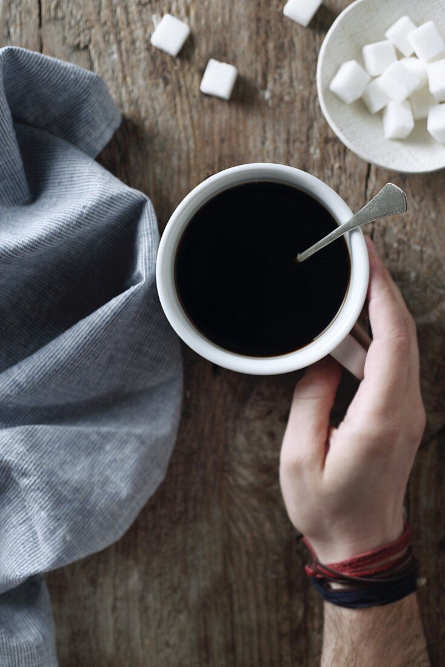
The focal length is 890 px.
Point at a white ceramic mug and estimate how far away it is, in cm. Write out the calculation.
Pixel: (334, 330)
Edge pixels: (182, 200), (362, 364)
Size in the image = sqrt((362 - 182)^2 + (364 - 200)^2) = 244 px
Real size ≈ 12.1 cm
Depth = focal length * real size / size in the image = 890 * 12.1 / 244 = 44.1 cm
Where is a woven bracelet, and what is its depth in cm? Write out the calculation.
Pixel: (366, 575)
Edge pixels: (313, 584), (416, 567)
Size in the image = sqrt((416 - 313)^2 + (584 - 567)^2) = 104 px
Real size ≈ 5.8 cm
Depth = focal length * real size / size in the image = 890 * 5.8 / 104 = 49.6 cm
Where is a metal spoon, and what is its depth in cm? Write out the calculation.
Pixel: (364, 216)
Edge pixels: (296, 259), (404, 192)
Size in the image = sqrt((404 - 296)^2 + (259 - 192)^2) = 127 px
Real size ≈ 6.2 cm
Depth = focal length * real size / size in the image = 890 * 6.2 / 127 = 43.4 cm
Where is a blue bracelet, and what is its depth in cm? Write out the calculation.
Pixel: (367, 593)
Edge pixels: (320, 594), (415, 589)
Size in the image = sqrt((415 - 320)^2 + (594 - 589)^2) = 95 px
Real size ≈ 5.3 cm
Depth = focal length * real size / size in the image = 890 * 5.3 / 95 = 49.7 cm
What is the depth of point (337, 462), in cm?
47.2
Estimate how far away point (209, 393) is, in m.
0.521
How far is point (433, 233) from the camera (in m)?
0.509
